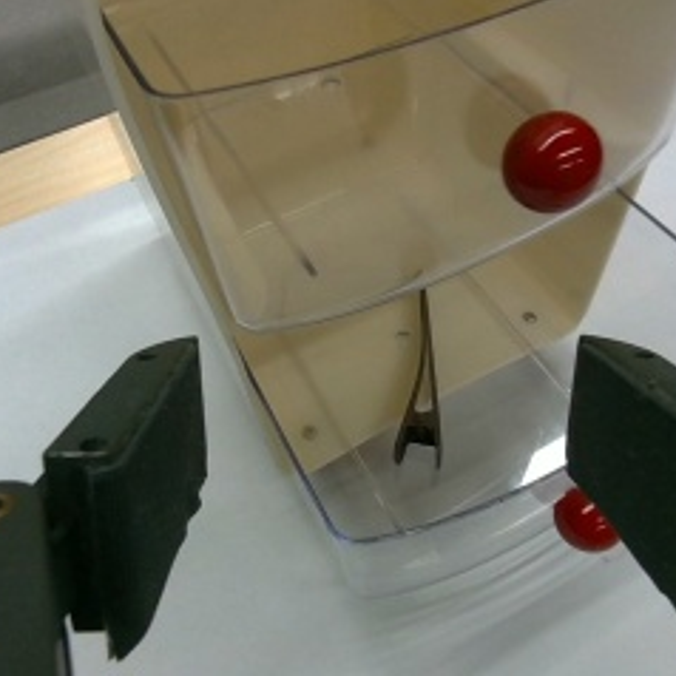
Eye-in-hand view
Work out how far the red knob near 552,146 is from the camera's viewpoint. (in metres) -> 0.106
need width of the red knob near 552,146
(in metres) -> 0.016
